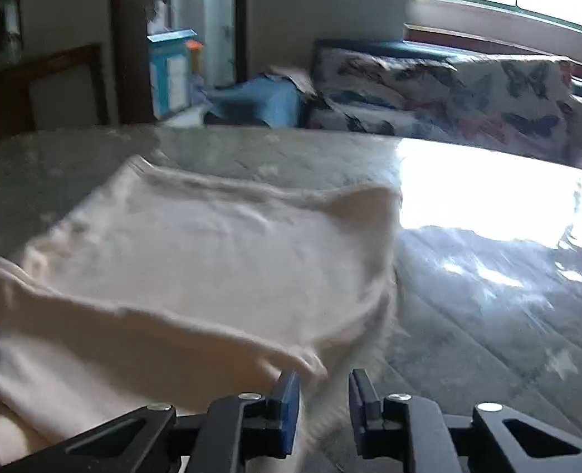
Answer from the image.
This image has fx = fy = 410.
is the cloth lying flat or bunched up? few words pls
bunched up and rumpled
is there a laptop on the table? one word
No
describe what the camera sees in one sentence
A rumpled cream cloth lies on a shiny dark tabletop in front of black gripper fingers, with a patterned sofa or bed and other furniture blurred in the background.
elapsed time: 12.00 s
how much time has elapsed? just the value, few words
12.00 s
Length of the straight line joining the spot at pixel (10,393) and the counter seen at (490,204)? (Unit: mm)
Around 406mm.
